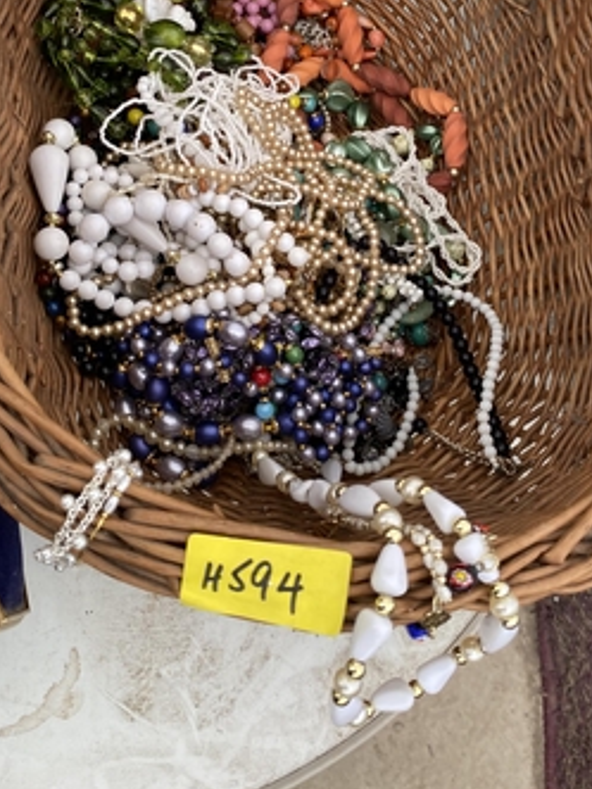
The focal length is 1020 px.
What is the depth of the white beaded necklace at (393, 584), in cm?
53.1
